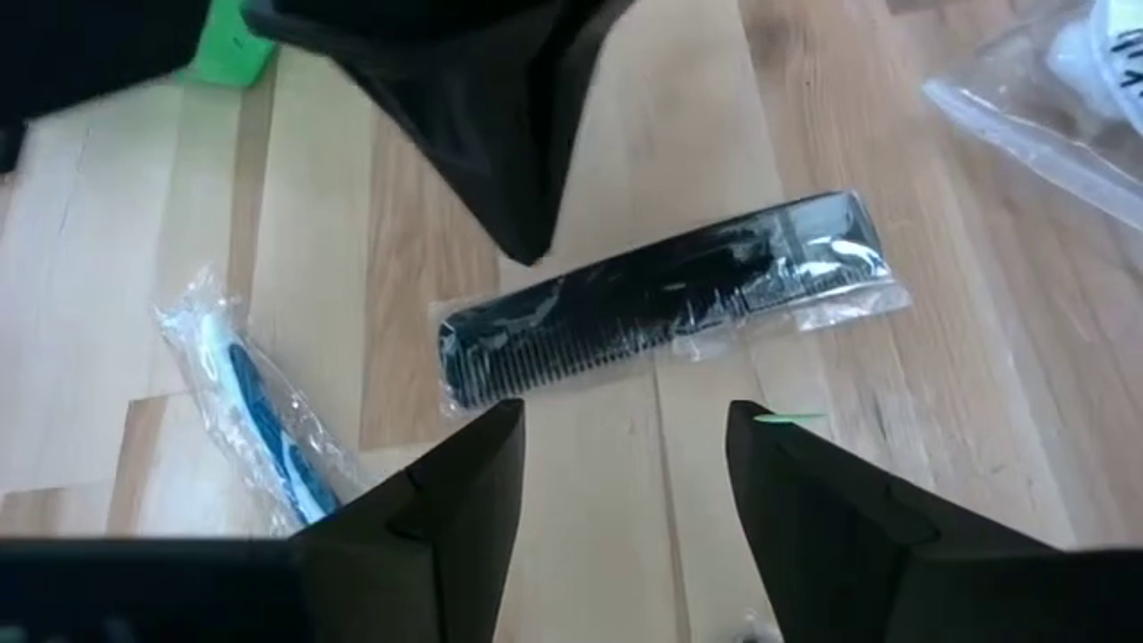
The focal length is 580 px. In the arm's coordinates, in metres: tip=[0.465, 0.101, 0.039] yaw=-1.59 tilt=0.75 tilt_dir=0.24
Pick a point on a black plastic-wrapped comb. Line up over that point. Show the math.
Black plastic-wrapped comb: pixel (788, 256)
Going straight down, the gripper lands at: (653, 457)
Offset right in the picture ≈ 0.040 m
Offset up in the picture ≈ 0.054 m
Picture right, in the arm's axes = (cos(yaw), sin(yaw)) = (cos(-1.59), sin(-1.59)) = (-0.019, -1.000)
Picture up, in the arm's axes = (-sin(yaw), cos(yaw)) = (1.000, -0.019)
Move = offset right · picture right + offset up · picture up = 0.040 · (-0.019, -1.000) + 0.054 · (1.000, -0.019) = (0.053, -0.041) m
Goal = tip + move = (0.465, 0.101) + (0.053, -0.041) = (0.518, 0.060) m
Length of the move = √(0.053² + (-0.041)²) = 0.067 m
Lined up to begin with (within 0.02 m)? 0.067 ≥ 0.02, so no
